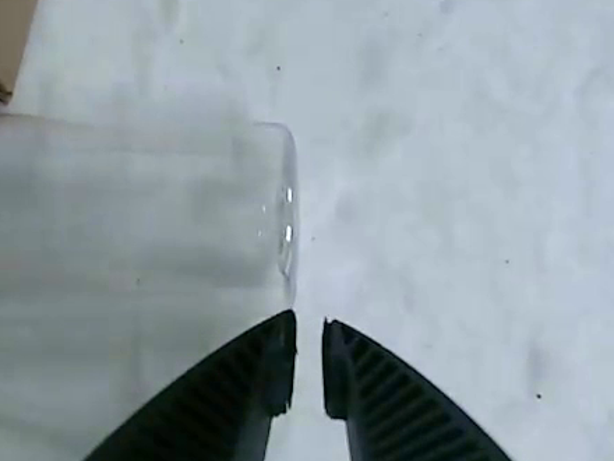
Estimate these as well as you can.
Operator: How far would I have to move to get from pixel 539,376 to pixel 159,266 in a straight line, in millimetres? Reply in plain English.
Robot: The real-world distance between pixel 539,376 and pixel 159,266 is approximately 106 mm.
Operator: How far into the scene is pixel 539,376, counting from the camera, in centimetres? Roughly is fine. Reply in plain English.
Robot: Measured from the camera, pixel 539,376 is 17 cm away.
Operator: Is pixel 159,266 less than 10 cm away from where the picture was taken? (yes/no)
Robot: no
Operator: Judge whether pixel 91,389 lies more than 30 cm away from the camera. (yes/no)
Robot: no
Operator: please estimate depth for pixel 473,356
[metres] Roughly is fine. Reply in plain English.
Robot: The distance from the camera to pixel 473,356 is 0.17 m.
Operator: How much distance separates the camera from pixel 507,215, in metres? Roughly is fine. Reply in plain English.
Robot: Along the camera's viewing axis, pixel 507,215 is 0.18 m out.
